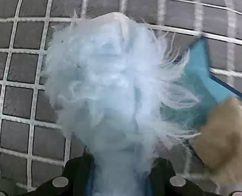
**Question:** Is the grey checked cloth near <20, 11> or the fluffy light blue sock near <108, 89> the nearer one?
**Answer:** The fluffy light blue sock.

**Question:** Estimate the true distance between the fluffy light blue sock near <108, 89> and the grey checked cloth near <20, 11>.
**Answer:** 8.2 in.

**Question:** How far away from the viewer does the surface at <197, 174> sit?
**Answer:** 8.3 in.

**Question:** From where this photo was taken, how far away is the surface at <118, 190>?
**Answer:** 3.4 in.

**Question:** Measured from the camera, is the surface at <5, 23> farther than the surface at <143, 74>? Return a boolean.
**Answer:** True

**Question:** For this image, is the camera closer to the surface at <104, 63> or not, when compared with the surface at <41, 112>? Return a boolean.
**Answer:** True

